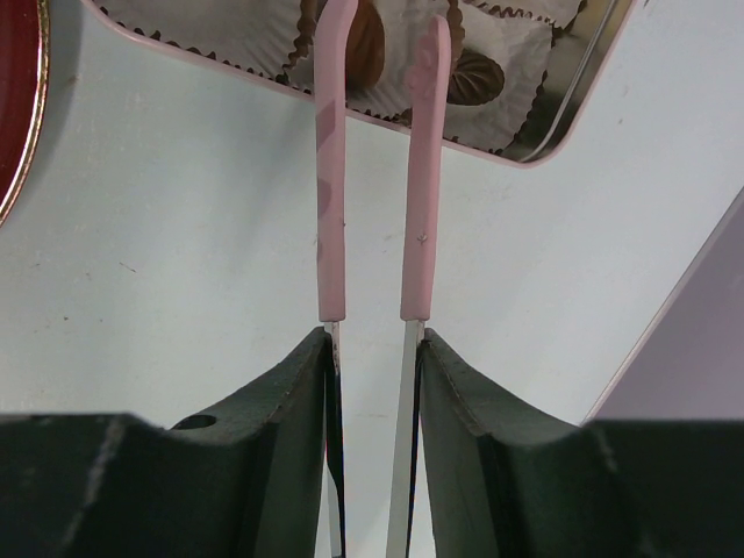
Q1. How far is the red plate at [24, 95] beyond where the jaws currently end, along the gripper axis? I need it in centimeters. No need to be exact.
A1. About 7 cm along the axis.

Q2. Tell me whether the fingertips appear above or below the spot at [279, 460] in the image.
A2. In the image, the fingertips are above the spot at [279, 460].

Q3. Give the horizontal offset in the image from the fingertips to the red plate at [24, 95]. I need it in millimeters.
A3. It comes to 123 mm left.

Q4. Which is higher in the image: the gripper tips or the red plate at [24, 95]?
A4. In the image, the red plate at [24, 95] appears higher than the gripper tips.

